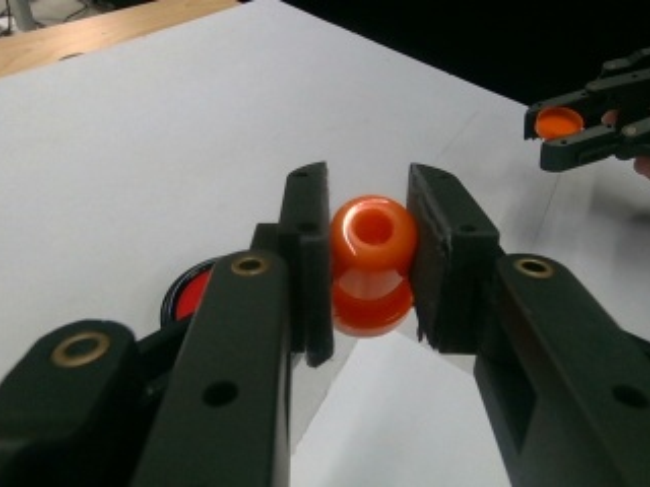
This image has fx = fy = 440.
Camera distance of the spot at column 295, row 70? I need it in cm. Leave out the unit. 41.8
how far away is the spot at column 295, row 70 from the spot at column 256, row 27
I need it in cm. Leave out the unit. 9.4
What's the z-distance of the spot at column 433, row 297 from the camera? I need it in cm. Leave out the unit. 8.5
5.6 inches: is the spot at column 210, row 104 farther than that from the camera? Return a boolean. True
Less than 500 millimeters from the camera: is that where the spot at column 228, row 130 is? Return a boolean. True
